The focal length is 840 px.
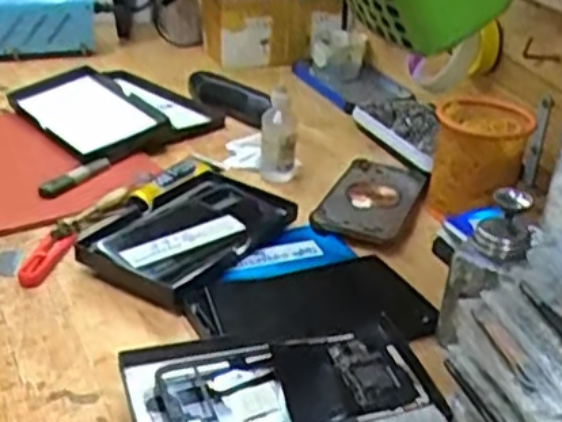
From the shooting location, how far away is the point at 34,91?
83.6cm

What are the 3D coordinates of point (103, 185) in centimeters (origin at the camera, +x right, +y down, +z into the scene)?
(-16.1, -2.3, 76.3)

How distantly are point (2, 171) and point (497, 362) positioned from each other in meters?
0.568

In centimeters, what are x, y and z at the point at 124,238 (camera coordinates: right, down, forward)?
(-12.4, 2.2, 66.1)

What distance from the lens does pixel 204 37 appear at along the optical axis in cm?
103.0

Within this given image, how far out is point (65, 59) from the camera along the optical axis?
0.937 metres

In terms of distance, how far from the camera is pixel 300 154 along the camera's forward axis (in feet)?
2.703

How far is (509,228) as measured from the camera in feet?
1.788

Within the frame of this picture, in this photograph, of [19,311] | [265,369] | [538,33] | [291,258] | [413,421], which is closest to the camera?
[413,421]

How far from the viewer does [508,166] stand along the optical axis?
71.4 cm

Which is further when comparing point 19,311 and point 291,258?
point 291,258

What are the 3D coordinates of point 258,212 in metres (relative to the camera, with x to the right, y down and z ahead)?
(-0.019, 0.001, 0.706)

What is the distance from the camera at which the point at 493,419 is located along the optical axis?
0.474 metres

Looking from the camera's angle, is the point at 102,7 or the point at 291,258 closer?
the point at 291,258

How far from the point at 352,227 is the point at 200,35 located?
45.2 centimetres

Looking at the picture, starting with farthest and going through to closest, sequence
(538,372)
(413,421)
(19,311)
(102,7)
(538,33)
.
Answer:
(102,7), (538,33), (19,311), (413,421), (538,372)

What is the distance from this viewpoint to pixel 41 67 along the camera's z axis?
3.212 ft

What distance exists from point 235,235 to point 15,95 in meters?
0.311

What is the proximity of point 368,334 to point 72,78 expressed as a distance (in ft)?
1.455

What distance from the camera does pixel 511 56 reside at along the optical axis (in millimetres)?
800

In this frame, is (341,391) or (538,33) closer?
(341,391)

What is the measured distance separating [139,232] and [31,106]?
0.868 ft

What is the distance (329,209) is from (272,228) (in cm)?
6.5
